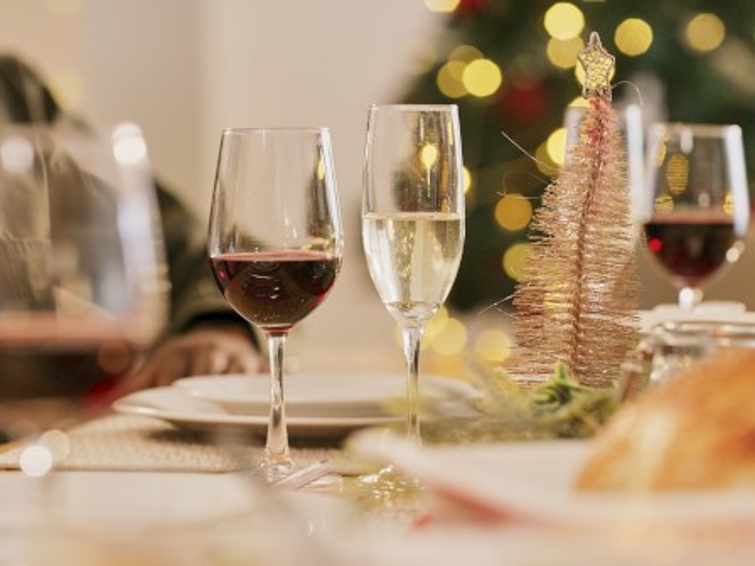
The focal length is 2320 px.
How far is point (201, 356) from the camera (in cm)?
196.6
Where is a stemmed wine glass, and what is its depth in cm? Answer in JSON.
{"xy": [275, 243], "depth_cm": 149.6}
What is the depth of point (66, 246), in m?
1.045
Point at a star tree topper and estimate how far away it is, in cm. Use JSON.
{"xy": [597, 68], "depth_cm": 145.6}
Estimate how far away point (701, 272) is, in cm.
218.6
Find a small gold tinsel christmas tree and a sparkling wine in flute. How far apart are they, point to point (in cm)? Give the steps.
Small gold tinsel christmas tree: pixel (582, 255), depth ≈ 143.5 cm
Sparkling wine in flute: pixel (413, 219), depth ≈ 147.1 cm
Gap across the image ≈ 10.6 cm
Depth gap = 147.1 - 143.5 = 3.6 cm
Distance = √(gap across the image² + depth gap²) = √(10.6² + 3.6²) = 11.2 cm
